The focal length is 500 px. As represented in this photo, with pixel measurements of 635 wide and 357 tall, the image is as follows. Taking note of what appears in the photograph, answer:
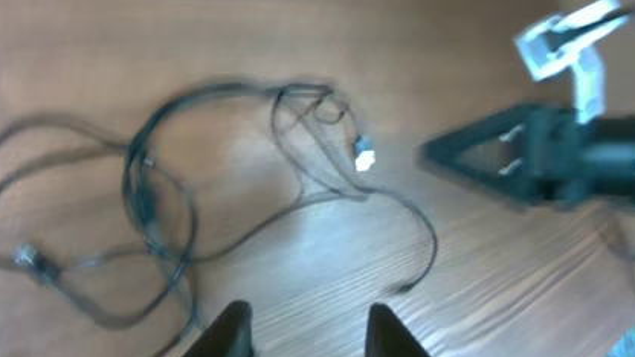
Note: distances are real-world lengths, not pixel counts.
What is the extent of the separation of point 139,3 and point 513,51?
1.838 ft

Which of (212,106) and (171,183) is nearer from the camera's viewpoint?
(171,183)

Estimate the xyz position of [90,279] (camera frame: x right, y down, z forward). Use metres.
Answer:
(-0.153, 0.068, 0.336)

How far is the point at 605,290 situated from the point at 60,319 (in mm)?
782

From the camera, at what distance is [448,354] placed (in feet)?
1.776

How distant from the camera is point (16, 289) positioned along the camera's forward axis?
12.15 inches

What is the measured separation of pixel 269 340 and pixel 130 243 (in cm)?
14.0

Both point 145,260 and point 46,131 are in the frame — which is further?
point 145,260

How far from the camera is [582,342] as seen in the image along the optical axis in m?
0.720

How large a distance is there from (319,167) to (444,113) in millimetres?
215

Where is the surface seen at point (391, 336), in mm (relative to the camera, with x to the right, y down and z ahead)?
(12, 24, 78)

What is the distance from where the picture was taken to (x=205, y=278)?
38.5 centimetres

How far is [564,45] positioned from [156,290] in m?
0.327

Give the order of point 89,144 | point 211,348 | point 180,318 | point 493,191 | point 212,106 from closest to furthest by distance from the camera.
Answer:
point 211,348
point 493,191
point 89,144
point 180,318
point 212,106

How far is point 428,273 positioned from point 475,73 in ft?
0.937

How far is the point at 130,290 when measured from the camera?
0.350 metres

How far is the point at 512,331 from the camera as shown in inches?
24.32

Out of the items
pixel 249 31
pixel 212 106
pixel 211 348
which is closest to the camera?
pixel 211 348

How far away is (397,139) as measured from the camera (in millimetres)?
544

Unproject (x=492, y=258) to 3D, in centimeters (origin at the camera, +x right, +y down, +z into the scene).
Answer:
(21.6, 9.8, 61.7)

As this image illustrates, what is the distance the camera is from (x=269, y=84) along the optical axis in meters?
0.448

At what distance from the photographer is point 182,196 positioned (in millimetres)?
383

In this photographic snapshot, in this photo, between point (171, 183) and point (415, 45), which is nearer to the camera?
point (171, 183)
